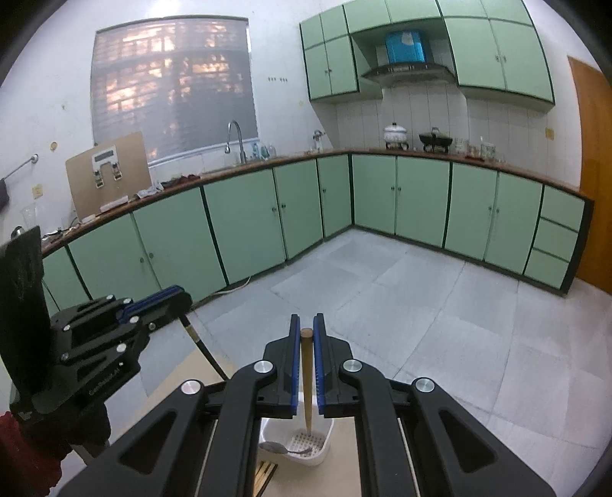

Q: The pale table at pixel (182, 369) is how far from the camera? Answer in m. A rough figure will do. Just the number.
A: 0.42
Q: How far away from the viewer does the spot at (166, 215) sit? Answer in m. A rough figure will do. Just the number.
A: 1.12
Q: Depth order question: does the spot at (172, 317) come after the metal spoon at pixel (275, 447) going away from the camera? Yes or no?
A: No.
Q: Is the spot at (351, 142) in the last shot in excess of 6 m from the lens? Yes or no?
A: No.
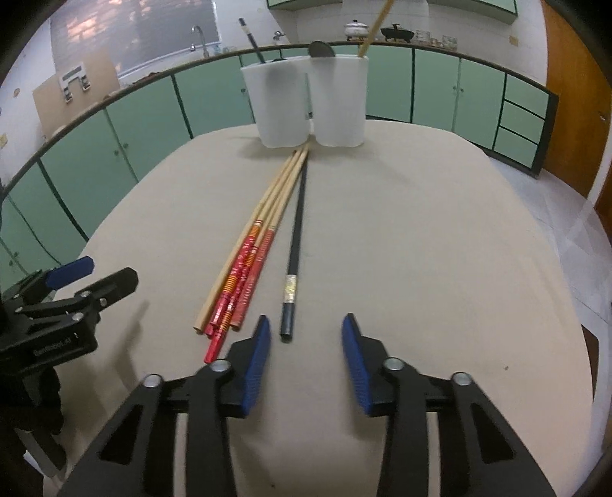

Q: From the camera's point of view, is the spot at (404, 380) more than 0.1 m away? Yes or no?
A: No.
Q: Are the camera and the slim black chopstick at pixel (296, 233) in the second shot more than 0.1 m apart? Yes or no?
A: Yes.
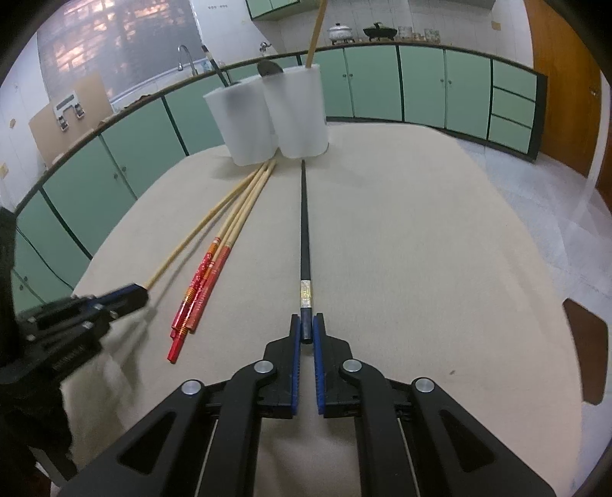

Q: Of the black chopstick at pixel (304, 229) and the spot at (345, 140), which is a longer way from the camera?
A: spot at (345, 140)
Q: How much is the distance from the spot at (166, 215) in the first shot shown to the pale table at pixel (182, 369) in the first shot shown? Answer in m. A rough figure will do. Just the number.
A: 0.98
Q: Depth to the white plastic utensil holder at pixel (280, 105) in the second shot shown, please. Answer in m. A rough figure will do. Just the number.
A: 0.24
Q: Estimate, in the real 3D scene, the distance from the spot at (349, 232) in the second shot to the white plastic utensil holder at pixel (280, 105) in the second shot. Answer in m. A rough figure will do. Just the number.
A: 0.19
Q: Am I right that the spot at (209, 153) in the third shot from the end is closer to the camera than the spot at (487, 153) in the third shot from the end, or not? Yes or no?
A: No.
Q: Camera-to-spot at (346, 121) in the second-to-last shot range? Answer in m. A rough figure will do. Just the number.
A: 0.24
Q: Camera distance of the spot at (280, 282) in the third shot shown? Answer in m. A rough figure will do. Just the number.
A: 0.16
